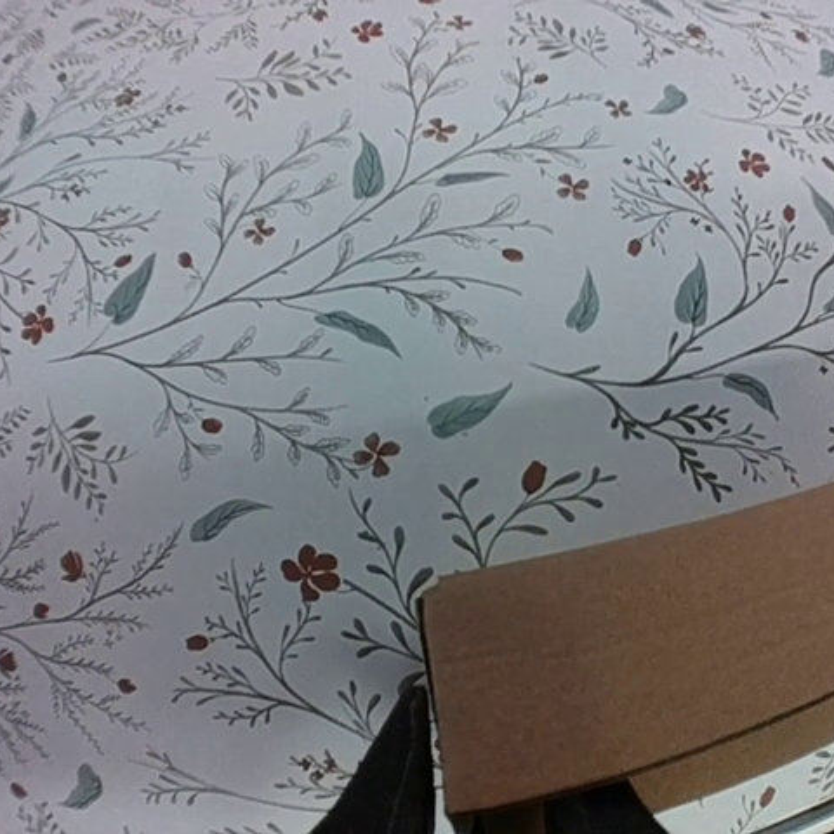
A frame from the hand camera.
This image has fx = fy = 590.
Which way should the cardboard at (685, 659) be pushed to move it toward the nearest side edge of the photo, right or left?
Right
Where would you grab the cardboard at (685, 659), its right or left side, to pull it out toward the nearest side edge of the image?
Right
